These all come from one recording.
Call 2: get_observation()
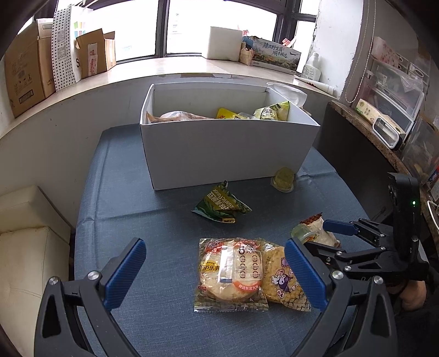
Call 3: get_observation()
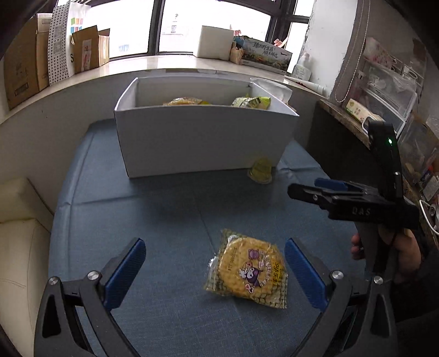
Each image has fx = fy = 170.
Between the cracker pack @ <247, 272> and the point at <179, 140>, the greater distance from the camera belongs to the point at <179, 140>.
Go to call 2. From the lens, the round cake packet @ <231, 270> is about 0.171 m away.
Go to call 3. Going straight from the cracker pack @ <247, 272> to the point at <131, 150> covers 0.221 m.
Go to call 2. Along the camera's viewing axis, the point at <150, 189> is 0.266 m out.
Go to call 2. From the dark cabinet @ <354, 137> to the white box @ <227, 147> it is 1.063 m.
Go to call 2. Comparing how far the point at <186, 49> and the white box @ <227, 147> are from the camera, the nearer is the white box @ <227, 147>.
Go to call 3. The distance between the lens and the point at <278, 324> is 0.146 m.
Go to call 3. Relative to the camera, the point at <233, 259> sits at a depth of 0.180 m.
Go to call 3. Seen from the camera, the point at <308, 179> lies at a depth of 0.330 m.
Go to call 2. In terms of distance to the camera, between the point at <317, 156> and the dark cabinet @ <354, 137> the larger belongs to the dark cabinet @ <354, 137>.
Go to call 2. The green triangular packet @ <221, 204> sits 0.230 m from the camera.
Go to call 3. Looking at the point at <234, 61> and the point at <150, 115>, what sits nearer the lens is the point at <150, 115>.
